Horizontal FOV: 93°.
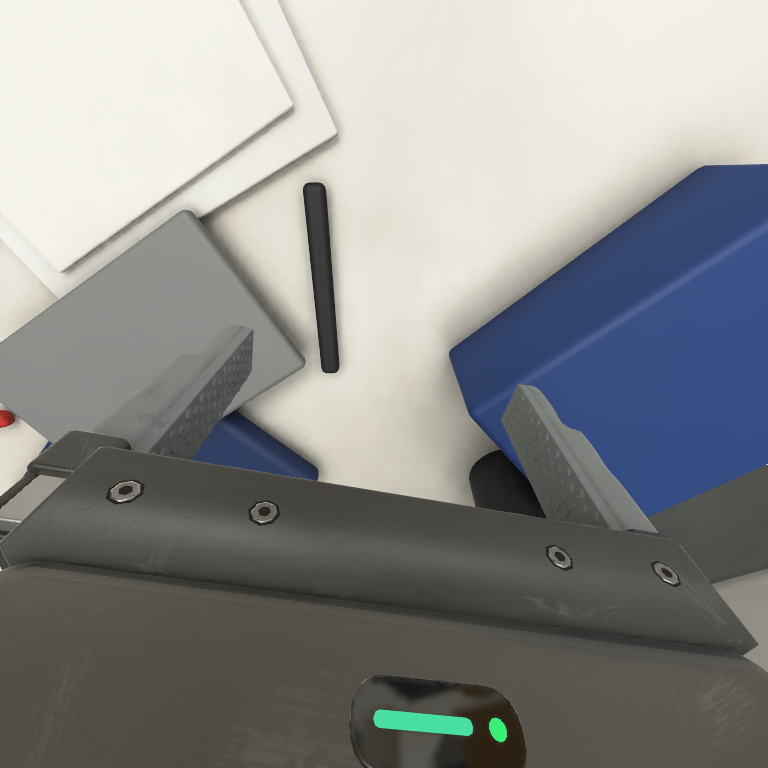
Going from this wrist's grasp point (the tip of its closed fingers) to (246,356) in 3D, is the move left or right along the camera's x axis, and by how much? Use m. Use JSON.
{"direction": "left", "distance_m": 0.053}

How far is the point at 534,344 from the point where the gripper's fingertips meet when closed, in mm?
133

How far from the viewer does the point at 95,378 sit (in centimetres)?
28.6

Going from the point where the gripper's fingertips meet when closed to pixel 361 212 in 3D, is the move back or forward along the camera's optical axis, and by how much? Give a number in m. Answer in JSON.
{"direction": "forward", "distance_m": 0.114}

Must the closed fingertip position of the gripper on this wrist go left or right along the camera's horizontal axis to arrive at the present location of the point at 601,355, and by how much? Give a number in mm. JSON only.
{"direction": "right", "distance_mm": 128}

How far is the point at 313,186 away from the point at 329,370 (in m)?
0.14

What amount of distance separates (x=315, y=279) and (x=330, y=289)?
14mm

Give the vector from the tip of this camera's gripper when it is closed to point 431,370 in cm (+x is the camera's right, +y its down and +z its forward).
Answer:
(4.3, -1.0, 18.1)

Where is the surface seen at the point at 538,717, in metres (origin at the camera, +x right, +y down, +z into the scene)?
(0.018, 0.038, 0.041)

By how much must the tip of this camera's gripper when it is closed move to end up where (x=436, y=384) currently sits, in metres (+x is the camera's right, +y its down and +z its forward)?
(0.049, 0.003, 0.188)

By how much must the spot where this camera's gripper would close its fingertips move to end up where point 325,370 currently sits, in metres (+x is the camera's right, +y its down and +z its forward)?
(-0.053, -0.009, 0.167)

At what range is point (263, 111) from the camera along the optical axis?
0.741ft

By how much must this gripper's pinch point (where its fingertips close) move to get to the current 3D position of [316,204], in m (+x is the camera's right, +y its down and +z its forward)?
(-0.048, -0.123, 0.100)

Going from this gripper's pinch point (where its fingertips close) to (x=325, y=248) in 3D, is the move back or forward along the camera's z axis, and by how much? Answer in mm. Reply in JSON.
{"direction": "forward", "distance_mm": 115}

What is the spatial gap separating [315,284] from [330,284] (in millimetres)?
12

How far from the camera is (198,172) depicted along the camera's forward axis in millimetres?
243

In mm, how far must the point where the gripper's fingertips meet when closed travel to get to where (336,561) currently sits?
104

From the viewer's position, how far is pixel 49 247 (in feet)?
0.88

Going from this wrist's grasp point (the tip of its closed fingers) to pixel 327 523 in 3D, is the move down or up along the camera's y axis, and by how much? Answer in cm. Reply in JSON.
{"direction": "down", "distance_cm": 2.5}

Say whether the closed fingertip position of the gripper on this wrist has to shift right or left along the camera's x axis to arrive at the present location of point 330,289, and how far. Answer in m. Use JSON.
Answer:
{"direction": "left", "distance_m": 0.043}
